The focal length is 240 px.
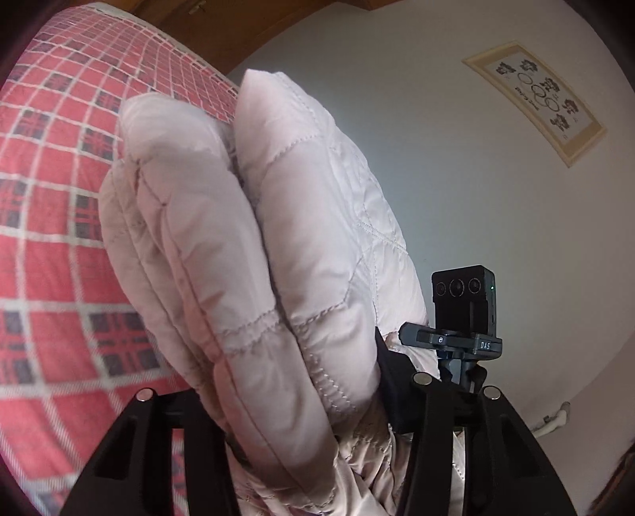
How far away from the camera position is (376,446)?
0.085m

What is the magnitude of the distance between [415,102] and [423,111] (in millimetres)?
84

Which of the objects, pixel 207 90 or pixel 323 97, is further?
pixel 323 97

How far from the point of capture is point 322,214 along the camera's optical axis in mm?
96

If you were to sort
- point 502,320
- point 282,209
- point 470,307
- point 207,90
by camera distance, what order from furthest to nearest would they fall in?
point 502,320 → point 207,90 → point 470,307 → point 282,209

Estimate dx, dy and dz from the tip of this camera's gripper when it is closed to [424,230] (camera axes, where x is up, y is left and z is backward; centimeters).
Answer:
(21.5, -49.7, -91.0)

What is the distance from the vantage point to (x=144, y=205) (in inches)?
2.97

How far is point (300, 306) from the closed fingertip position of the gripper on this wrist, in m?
0.045

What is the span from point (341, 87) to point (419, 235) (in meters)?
1.116

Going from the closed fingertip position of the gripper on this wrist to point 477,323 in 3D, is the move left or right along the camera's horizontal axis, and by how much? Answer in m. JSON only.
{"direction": "right", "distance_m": 0.180}

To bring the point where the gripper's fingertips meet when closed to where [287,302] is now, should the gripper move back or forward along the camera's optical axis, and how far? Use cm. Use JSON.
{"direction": "back", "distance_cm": 3.8}

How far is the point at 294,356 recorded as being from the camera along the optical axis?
0.087 metres

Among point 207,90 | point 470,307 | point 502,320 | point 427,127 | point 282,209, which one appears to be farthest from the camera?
point 427,127

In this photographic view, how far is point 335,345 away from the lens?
9.1 centimetres

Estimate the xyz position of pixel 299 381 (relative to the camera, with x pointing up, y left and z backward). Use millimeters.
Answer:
(-42, 7, -84)

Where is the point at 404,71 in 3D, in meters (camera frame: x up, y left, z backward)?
(1.246, -0.545, -1.076)

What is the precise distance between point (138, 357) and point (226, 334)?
4.36 inches

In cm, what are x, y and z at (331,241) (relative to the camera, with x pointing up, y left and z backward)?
(1.1, -0.6, -9.6)

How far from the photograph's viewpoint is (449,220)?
0.986 m

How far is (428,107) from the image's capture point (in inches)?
40.00

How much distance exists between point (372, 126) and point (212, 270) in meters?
1.397

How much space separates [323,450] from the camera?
7.7 centimetres

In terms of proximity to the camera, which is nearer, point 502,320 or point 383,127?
point 502,320

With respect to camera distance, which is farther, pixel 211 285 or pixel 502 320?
pixel 502 320

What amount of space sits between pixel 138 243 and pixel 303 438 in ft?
0.336

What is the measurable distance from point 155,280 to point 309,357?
7.0 centimetres

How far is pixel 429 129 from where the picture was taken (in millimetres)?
1019
